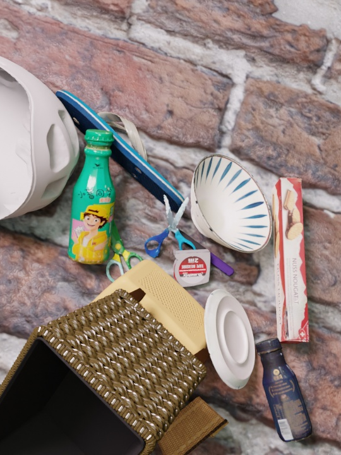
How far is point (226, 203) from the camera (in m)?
0.932
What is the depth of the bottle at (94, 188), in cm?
92.1
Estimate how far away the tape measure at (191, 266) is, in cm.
97.0
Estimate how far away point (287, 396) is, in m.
0.901
